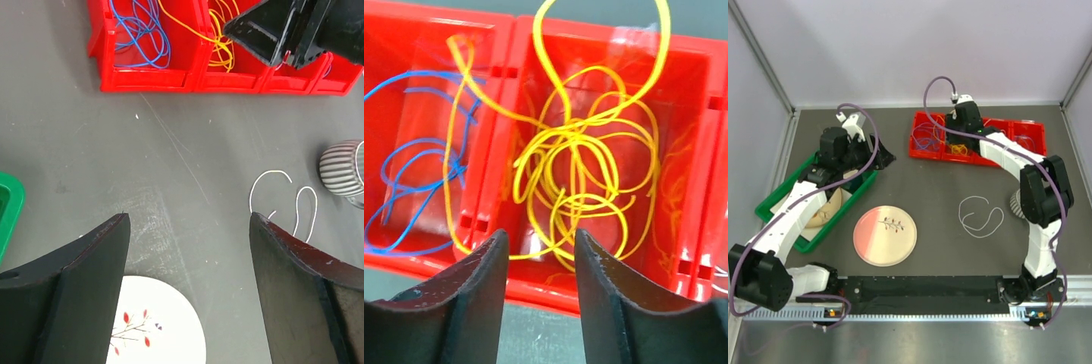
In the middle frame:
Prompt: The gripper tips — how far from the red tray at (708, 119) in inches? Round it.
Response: 4 in

